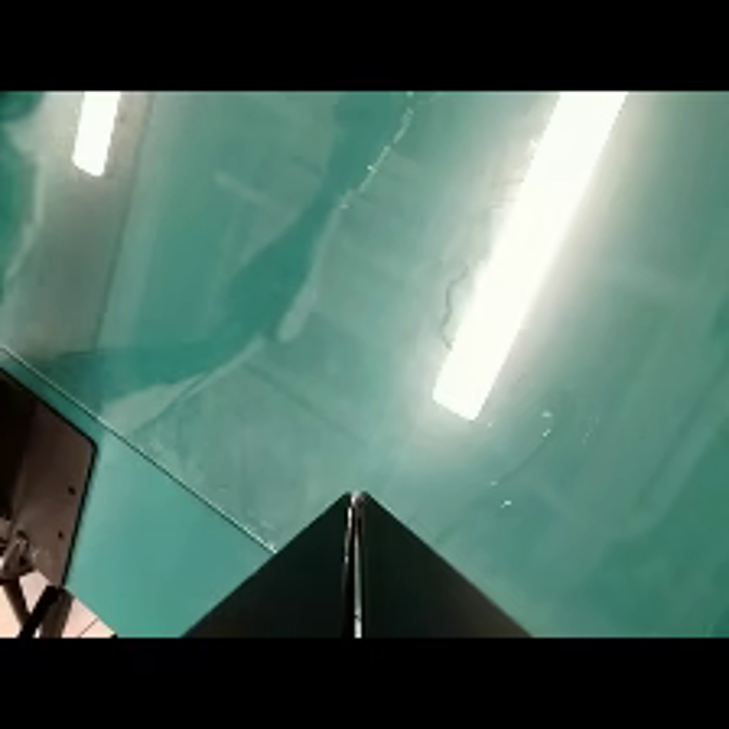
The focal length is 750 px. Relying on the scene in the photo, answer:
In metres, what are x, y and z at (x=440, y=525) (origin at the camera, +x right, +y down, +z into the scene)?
(0.080, 0.077, 0.477)

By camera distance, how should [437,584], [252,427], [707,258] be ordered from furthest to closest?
1. [252,427]
2. [707,258]
3. [437,584]

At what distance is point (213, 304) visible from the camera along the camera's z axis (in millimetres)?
538

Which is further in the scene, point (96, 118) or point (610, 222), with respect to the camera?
point (96, 118)

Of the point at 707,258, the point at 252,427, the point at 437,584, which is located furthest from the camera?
the point at 252,427

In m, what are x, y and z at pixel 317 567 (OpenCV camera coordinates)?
(0.000, 0.028, 0.127)

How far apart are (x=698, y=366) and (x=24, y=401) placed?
1.795ft

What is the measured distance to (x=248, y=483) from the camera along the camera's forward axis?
556 mm

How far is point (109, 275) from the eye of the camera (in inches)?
23.25

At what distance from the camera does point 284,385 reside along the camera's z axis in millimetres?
519

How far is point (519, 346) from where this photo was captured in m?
0.424

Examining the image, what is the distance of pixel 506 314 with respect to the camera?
1.391 feet

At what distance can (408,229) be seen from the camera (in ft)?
1.459

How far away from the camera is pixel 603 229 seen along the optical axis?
388 mm

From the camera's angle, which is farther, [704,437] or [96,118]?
[96,118]

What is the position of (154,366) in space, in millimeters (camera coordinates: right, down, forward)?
(-127, -30, 584)

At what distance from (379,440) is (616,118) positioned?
22.9 cm

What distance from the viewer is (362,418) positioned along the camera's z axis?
49.1 cm

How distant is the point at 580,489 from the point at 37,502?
19.55 inches

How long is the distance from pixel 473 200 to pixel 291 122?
133mm

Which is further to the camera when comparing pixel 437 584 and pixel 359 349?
pixel 359 349

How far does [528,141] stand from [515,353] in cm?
11.4

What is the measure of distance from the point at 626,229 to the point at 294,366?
0.739 feet
